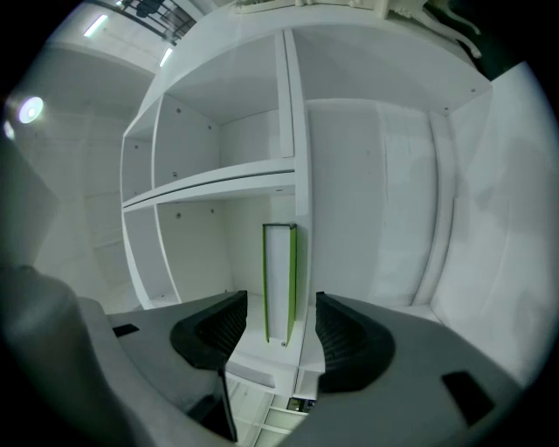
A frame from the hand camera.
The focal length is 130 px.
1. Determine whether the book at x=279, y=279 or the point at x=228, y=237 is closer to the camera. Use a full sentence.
Checking the book at x=279, y=279 against the point at x=228, y=237, the one with less depth is the book at x=279, y=279.
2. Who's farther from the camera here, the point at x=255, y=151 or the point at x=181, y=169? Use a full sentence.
Of the point at x=255, y=151 and the point at x=181, y=169, the one sitting further away is the point at x=255, y=151.
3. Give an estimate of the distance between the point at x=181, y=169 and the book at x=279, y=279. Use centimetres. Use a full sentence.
The direct distance between the point at x=181, y=169 and the book at x=279, y=279 works out to 35.3 centimetres.
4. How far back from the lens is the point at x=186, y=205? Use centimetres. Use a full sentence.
The picture puts the point at x=186, y=205 at a depth of 30.7 centimetres.
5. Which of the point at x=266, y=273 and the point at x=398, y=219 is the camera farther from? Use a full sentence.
Given the point at x=266, y=273 and the point at x=398, y=219, the farther one from the lens is the point at x=398, y=219.
